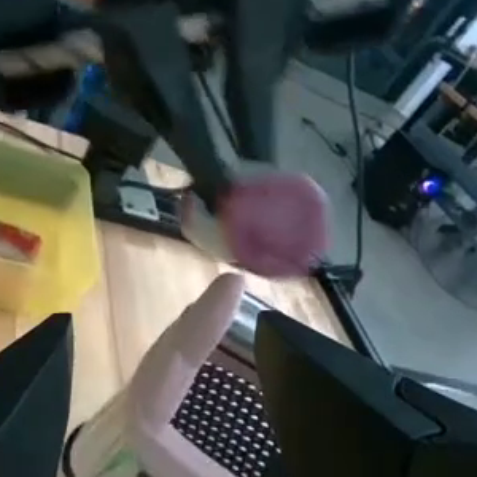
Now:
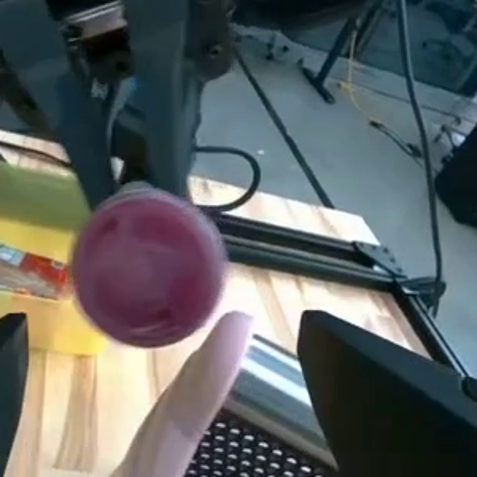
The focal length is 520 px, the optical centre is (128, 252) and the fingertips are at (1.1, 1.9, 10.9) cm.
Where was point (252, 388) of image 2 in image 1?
[233, 334]
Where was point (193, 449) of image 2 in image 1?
[194, 374]
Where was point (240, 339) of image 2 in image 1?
[234, 297]
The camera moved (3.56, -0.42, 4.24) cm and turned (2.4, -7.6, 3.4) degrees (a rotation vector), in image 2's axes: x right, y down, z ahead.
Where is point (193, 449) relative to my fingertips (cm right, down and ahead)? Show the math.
Same point in image 1: (194, 374)
Lens distortion: small
Without the rotation = (194, 374) rotated by (-2.4, 7.6, -3.4) degrees = (275, 395)
Parallax in x = 275 - 193 = 82 px
Pixels from centre = 275 - 128 = 147 px
Depth = (focal length * move right - pixels from centre * move ahead) / parallax = (520 * 3.56 - 147 * 4.24) / 82 = (1851.2 - 623.28) / 82 = 1227.92 / 82 = 15.0 cm
Right of the camera = (x - centre x) * depth / focal length = (193 - 128) * 15.0 / 520 = 1.9 cm
Down from the camera = (y - centre y) * depth / focal length = (449 - 252) * 15.0 / 520 = 5.7 cm
Offset = (right, down, depth) - fingertips = (1.9, 5.7, 15.0) - (1.1, 1.9, 10.9) = (0.8, 3.8, 4.1) cm
Between the fingers? no
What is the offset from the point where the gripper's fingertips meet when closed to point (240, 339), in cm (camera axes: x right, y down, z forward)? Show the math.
Same point in image 1: (234, 297)
Lens distortion: small
Without the rotation = (234, 297) rotated by (-2.4, 7.6, -3.4) degrees = (312, 312)
Parallax in x = 312 - 240 = 72 px
Pixels from centre = 312 - 128 = 184 px
Depth = (focal length * move right - pixels from centre * move ahead) / parallax = (520 * 3.56 - 184 * 4.24) / 72 = (1851.2 - 780.16) / 72 = 1071.04 / 72 = 14.9 cm
Right of the camera = (x - centre x) * depth / focal length = (240 - 128) * 14.9 / 520 = 3.2 cm
Down from the camera = (y - centre y) * depth / focal length = (339 - 252) * 14.9 / 520 = 2.5 cm
Offset = (right, down, depth) - fingertips = (3.2, 2.5, 14.9) - (1.1, 1.9, 10.9) = (2.1, 0.6, 4.0) cm
Between the fingers? no
